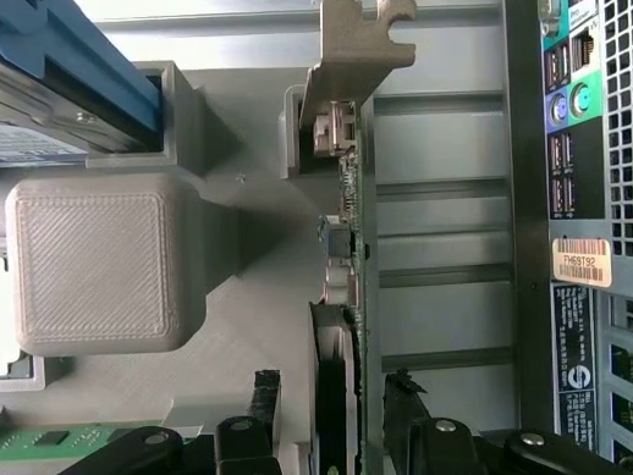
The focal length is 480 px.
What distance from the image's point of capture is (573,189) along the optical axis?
0.620ft

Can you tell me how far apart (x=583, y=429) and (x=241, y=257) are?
0.556 feet

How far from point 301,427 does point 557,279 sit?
0.130 m

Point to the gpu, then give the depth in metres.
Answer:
[346, 247], 0.145 metres

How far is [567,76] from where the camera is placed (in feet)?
0.616

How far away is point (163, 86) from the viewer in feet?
0.571

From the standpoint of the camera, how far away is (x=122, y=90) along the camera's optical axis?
14.0cm

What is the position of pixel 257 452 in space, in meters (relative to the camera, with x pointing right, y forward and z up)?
(-0.012, 0.093, -0.042)

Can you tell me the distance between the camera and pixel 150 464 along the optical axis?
88 millimetres

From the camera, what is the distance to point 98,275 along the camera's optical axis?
0.243ft

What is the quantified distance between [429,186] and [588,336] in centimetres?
9.5

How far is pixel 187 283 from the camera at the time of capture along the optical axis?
78 mm

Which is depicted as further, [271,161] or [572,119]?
[271,161]

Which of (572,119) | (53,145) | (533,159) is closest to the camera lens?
(53,145)

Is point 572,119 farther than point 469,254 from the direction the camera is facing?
No

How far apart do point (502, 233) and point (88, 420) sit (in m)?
0.206

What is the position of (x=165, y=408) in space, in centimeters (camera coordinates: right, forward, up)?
(-6.8, 21.4, -7.7)

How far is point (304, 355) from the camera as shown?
217 millimetres

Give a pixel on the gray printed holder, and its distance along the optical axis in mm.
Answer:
(95, 264), 74 mm
